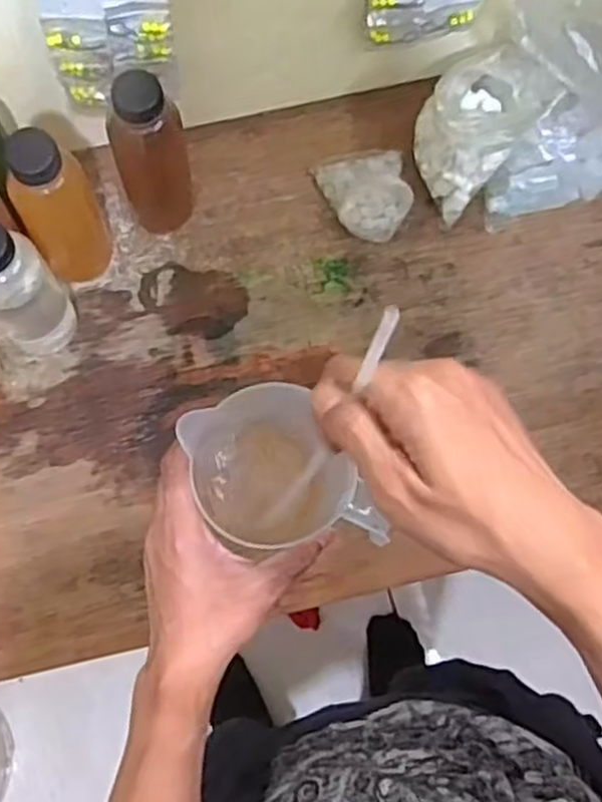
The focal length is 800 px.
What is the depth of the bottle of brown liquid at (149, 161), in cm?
71.9
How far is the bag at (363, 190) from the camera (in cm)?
79.1
